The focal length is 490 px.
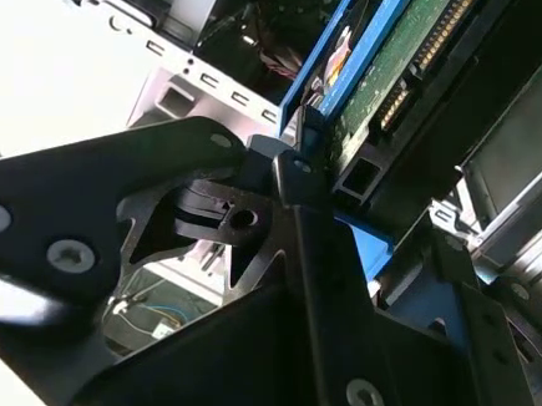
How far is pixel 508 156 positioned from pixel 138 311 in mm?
1705

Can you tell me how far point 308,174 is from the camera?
0.390ft

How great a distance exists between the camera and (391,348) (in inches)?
3.33

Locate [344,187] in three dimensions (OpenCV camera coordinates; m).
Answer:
(0.018, -0.004, 0.121)

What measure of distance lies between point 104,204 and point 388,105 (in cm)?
6.7

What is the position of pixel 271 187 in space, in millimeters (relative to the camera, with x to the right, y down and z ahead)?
(0, -4, 117)

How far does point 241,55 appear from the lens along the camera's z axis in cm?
35.7

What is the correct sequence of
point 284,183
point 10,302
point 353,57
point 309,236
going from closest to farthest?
point 10,302
point 309,236
point 284,183
point 353,57

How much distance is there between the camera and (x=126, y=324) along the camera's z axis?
194.1 cm

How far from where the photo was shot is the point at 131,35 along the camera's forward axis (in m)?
0.305

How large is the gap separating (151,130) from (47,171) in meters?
0.026

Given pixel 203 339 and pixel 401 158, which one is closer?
pixel 203 339

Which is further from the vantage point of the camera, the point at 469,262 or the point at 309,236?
the point at 469,262

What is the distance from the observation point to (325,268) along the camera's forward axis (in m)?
0.086

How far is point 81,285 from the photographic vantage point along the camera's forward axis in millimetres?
69

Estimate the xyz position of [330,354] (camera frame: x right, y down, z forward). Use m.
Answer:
(0.009, 0.022, 0.071)

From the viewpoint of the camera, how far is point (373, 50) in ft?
0.452

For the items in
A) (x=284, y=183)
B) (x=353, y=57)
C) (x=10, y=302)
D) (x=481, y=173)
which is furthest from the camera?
(x=481, y=173)

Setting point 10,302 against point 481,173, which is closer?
point 10,302

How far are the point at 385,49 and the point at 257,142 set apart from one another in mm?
45

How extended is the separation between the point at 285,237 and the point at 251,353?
0.028 meters

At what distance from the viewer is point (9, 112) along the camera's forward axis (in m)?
0.563

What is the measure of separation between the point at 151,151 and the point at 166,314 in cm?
184.4
